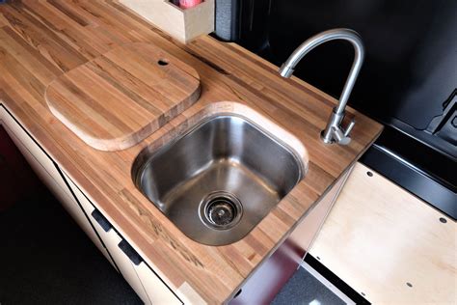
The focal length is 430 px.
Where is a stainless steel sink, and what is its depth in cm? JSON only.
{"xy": [219, 179], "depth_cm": 93.9}
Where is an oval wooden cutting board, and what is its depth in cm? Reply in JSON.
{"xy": [122, 95], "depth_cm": 80.9}
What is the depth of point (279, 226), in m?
0.68
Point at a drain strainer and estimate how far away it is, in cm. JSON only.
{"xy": [221, 210], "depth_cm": 89.5}
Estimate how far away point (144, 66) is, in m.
0.86
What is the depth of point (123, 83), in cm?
83.0
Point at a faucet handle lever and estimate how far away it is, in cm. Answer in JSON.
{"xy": [343, 133], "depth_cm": 77.5}
